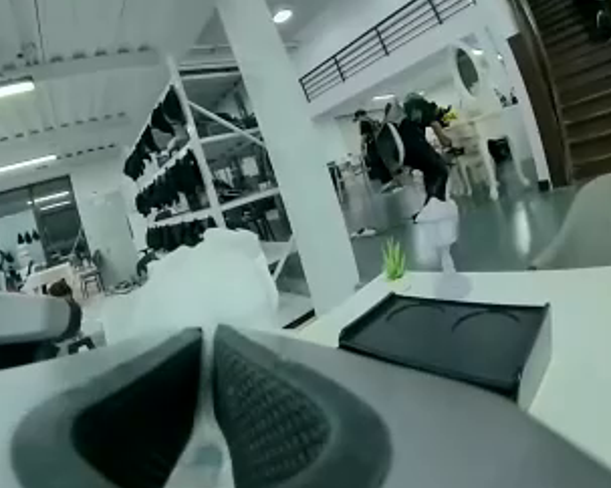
1. the depth at the spot at pixel (440, 228)? Reply in plain English.
Looking through the camera, the spot at pixel (440, 228) is about 1.8 feet away.
2. What depth does the camera see the spot at pixel (166, 130) at? Reply in plain English.
From where the picture was taken, the spot at pixel (166, 130) is about 5.7 feet away.
3. How much distance separates the camera from the spot at pixel (31, 27)? Reply in plain English.
Seen from the camera, the spot at pixel (31, 27) lies at a depth of 4.2 feet.
4. Determine the distance from the spot at pixel (166, 130) to the spot at pixel (440, 228). Reply in plain English.
The 3D distance between the spot at pixel (166, 130) and the spot at pixel (440, 228) comes to 5.8 feet.
5. When you look at this picture and think about how far things are from the camera, which would you say is nearer, the spot at pixel (454, 136) or the spot at pixel (309, 279)? Reply in plain English.
Comparing how far the spot at pixel (454, 136) and the spot at pixel (309, 279) are from the camera, the nearer is the spot at pixel (309, 279).
6. The spot at pixel (59, 23) or the spot at pixel (424, 152), farther from camera? Reply in plain English.
Of the two, the spot at pixel (59, 23) and the spot at pixel (424, 152), the farther is the spot at pixel (424, 152).
7. What is the true 3D distance from the spot at pixel (31, 27) to the spot at pixel (309, 279)? Reply in plain English.
The distance separating the spot at pixel (31, 27) and the spot at pixel (309, 279) is roughly 9.2 feet.
